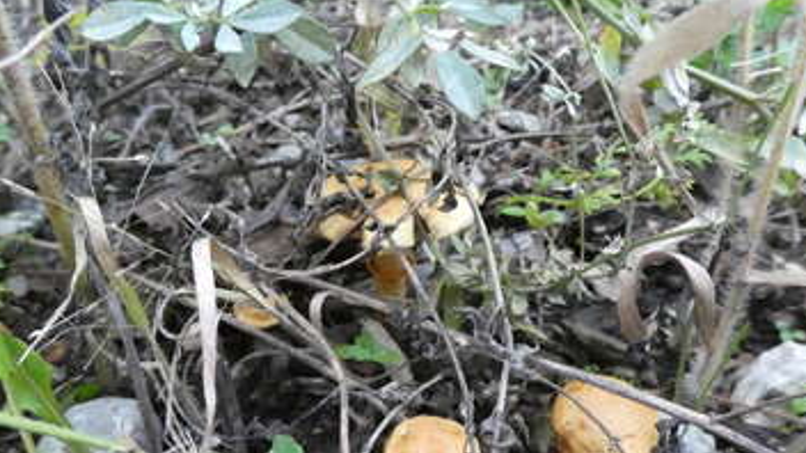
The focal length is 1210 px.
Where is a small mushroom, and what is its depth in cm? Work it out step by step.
Pixel: (392, 216)
Edges: (324, 218), (472, 218)
Apparent size = 472 - 324 = 148 px
Real size ≈ 4.2 cm
Distance = focal length × real size / apparent size = 1210 × 4.2 / 148 = 34.3 cm
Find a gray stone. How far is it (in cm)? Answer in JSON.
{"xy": [99, 426], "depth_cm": 33.9}
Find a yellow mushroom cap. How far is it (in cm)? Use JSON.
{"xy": [596, 438], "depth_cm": 31.0}
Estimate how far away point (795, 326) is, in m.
0.363
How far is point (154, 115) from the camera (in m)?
0.419
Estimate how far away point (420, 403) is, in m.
0.335
